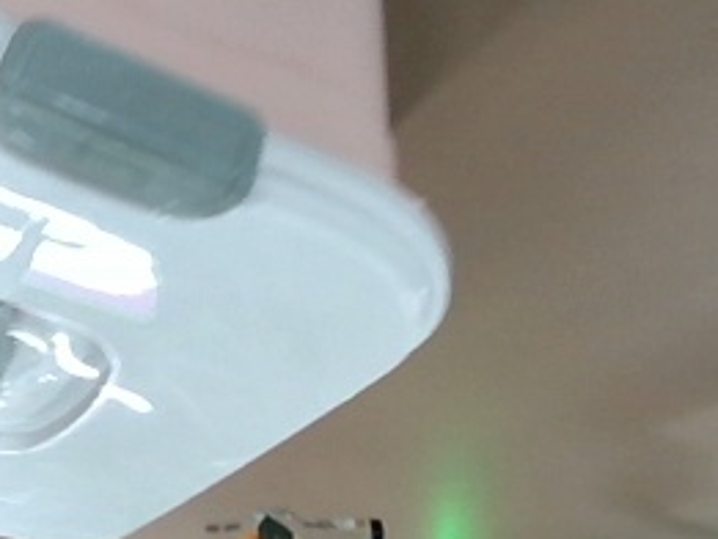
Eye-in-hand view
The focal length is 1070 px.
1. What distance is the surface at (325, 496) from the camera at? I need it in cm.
Approximately 84.8 cm.
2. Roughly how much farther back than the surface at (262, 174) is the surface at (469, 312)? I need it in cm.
Approximately 33.7 cm.
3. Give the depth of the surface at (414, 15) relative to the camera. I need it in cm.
Approximately 41.8 cm.
